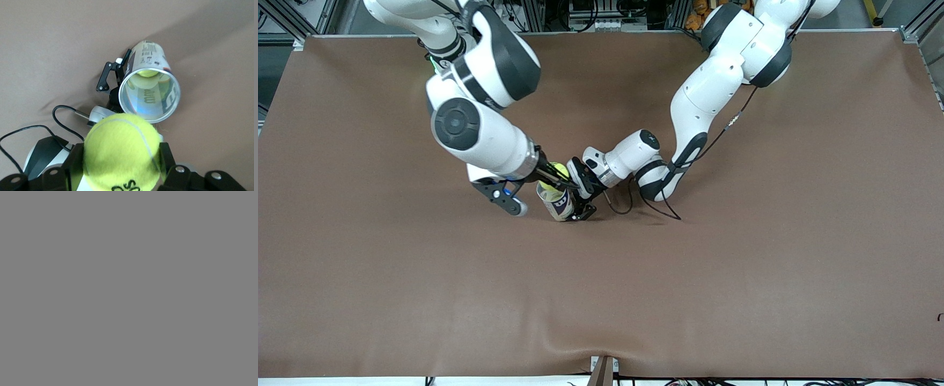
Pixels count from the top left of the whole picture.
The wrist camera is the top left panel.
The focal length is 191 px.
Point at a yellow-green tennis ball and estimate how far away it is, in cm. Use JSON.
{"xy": [123, 154], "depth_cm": 12.7}
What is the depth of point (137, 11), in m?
0.395
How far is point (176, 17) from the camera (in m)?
0.395
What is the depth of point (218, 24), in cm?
39.6
